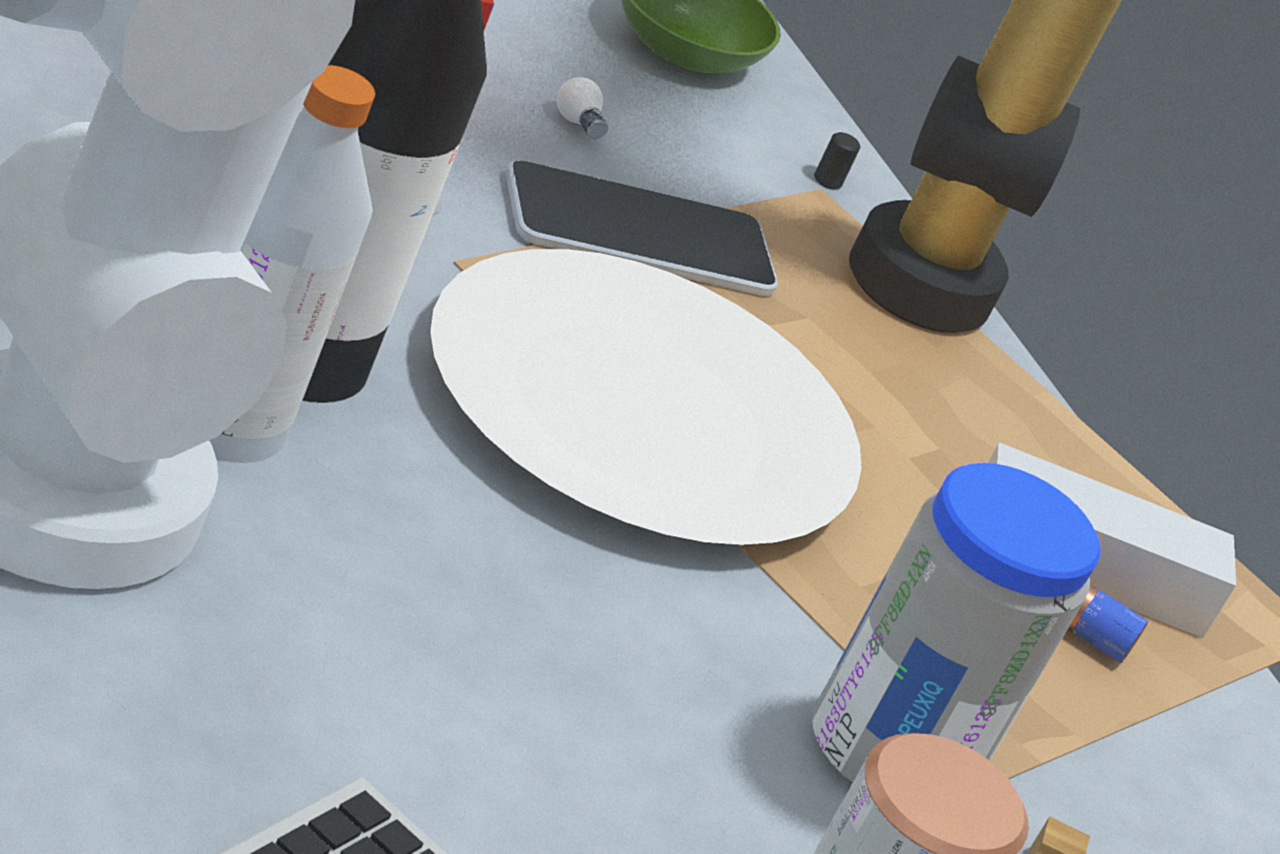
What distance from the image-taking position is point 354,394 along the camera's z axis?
1.521 m

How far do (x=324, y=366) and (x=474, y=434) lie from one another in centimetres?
8.9

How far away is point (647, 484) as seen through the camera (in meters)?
1.543

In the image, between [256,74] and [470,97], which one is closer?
[256,74]

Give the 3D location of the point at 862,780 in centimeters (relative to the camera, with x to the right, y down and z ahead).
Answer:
(9.2, 14.6, 125.8)

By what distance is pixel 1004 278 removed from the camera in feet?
5.857

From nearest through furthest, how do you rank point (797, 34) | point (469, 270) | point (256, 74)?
1. point (256, 74)
2. point (469, 270)
3. point (797, 34)

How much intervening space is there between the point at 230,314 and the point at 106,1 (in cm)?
17.2

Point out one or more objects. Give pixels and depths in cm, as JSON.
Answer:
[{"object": "battery", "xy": [1108, 624], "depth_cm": 156.4}, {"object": "jar", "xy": [961, 617], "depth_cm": 135.0}]

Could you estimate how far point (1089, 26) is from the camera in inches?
65.64

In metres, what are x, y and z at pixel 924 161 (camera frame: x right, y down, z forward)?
(0.162, -0.151, 1.731)

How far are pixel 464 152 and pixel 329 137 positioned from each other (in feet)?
1.269

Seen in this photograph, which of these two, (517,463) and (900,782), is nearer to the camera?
(900,782)

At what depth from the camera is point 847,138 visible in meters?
1.859

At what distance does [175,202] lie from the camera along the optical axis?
124.7cm

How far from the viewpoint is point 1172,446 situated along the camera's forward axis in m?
3.124

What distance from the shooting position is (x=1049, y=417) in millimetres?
1747

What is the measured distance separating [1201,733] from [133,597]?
560 mm
